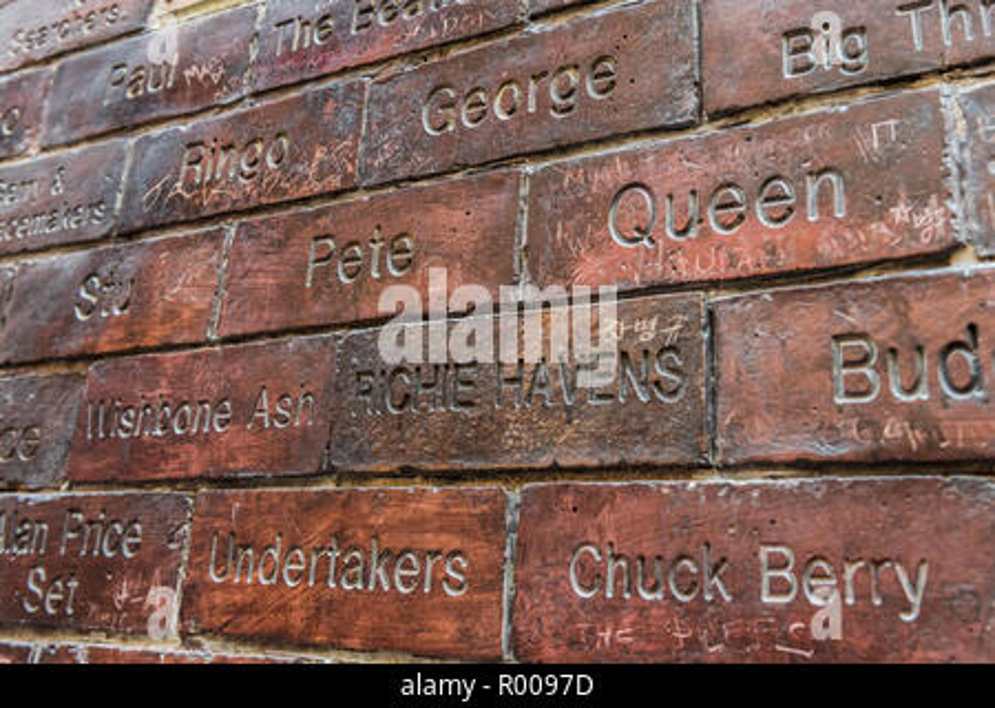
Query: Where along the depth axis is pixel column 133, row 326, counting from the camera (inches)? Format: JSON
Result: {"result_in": 29}
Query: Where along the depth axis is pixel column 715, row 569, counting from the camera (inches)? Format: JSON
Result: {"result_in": 22}
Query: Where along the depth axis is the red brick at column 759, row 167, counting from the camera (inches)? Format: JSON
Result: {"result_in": 24}
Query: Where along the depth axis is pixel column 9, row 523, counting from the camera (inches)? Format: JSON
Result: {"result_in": 29}
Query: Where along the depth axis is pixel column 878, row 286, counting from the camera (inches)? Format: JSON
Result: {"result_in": 22}
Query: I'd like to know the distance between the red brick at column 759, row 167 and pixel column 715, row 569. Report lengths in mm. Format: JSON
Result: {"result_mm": 183}
